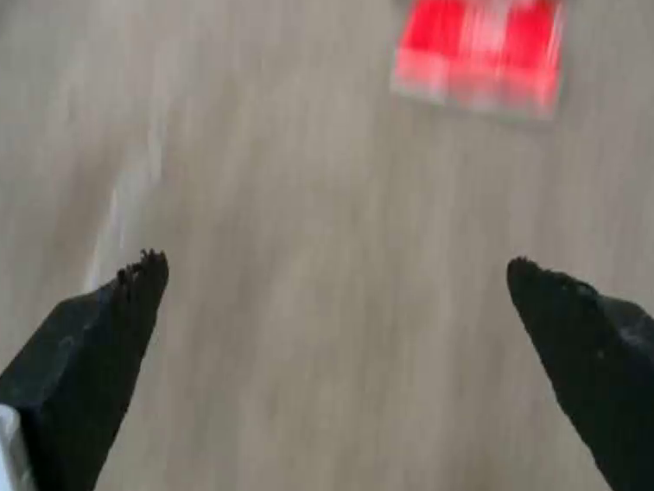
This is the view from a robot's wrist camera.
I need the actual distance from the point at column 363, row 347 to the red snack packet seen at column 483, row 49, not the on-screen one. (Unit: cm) Roughly 26.2 cm in a straight line.
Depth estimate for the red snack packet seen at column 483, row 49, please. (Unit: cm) Looks like 44.7 cm.
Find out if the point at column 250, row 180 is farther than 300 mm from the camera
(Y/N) Y
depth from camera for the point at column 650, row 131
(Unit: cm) Approximately 42.0 cm.
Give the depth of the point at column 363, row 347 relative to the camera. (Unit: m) That's 0.385 m.
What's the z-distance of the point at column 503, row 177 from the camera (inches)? The depth is 16.6 in.
